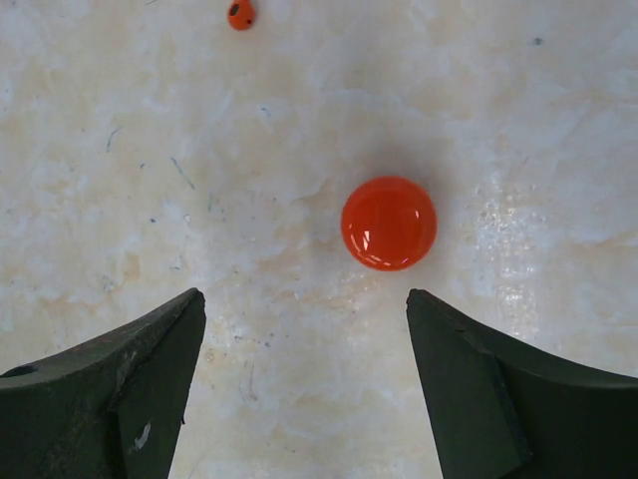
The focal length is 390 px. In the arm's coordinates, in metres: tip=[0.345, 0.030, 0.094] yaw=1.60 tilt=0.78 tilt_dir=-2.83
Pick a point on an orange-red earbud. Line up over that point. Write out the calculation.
Orange-red earbud: pixel (237, 19)
Spot straight below the gripper: (347, 260)
Gap right in the picture ≈ -0.057 m
Gap up in the picture ≈ 0.130 m
Picture right, in the arm's axes = (cos(yaw), sin(yaw)) = (cos(1.60), sin(1.60)) = (-0.029, 1.000)
Picture up, in the arm's axes = (-sin(yaw), cos(yaw)) = (-1.000, -0.029)
Move = gap right × picture right + gap up × picture up = -0.057 × (-0.029, 1.000) + 0.130 × (-1.000, -0.029) = (-0.128, -0.061) m
Goal = tip + move = (0.345, 0.030) + (-0.128, -0.061) = (0.217, -0.031) m
Length of the move = √((-0.128)² + (-0.061)²) = 0.142 m
Already lined up (within 0.02 m)? 0.142 ≥ 0.02, so no
